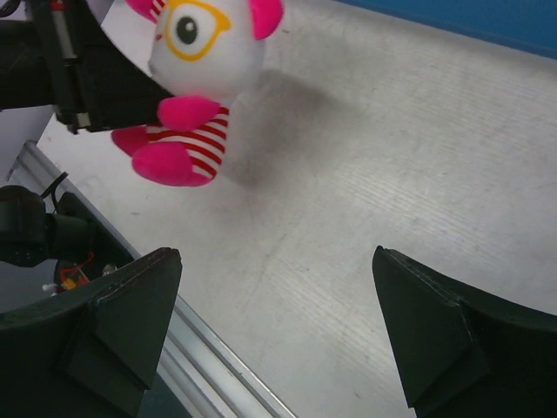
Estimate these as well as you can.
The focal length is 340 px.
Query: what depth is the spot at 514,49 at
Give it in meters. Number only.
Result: 0.300
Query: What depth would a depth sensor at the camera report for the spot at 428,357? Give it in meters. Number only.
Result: 0.096
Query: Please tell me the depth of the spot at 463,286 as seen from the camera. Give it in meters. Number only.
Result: 0.096
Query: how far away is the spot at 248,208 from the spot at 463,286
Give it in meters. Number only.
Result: 0.311
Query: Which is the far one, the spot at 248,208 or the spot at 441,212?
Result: spot at 248,208
